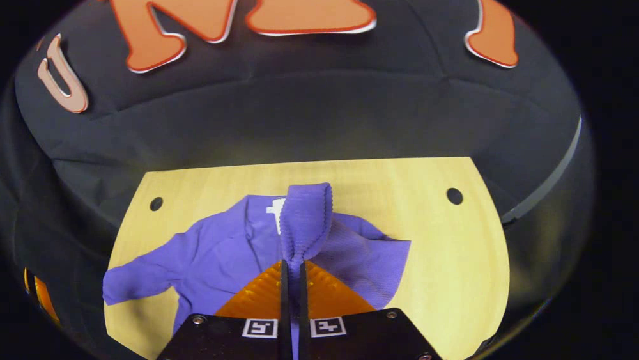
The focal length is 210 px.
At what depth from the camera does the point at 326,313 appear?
0.255 feet

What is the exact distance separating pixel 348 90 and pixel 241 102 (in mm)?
179

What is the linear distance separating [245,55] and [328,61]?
0.375ft

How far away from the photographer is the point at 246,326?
5.8cm

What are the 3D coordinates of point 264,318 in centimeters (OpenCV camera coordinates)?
(-2.1, 7.1, 7.0)

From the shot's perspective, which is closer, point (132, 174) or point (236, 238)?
point (236, 238)

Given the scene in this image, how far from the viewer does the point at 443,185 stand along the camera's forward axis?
0.48 m

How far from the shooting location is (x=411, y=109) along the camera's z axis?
0.34 meters

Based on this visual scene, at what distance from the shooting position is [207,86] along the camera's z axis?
10.09 inches

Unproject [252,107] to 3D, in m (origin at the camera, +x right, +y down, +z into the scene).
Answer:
(-0.112, -0.144, 0.319)

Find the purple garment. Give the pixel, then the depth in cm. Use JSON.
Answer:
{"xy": [234, 251], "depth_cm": 36.1}

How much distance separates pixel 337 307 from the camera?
83mm

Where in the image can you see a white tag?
(276, 206)

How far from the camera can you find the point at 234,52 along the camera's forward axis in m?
0.21

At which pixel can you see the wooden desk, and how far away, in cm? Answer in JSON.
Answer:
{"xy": [451, 264], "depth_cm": 34.5}

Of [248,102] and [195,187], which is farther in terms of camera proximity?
[195,187]

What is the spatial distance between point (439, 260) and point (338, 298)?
15.16 inches

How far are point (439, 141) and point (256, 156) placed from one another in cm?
46.8

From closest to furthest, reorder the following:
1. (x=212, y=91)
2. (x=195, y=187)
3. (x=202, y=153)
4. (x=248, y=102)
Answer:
(x=212, y=91), (x=248, y=102), (x=202, y=153), (x=195, y=187)

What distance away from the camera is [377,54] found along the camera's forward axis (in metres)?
0.23
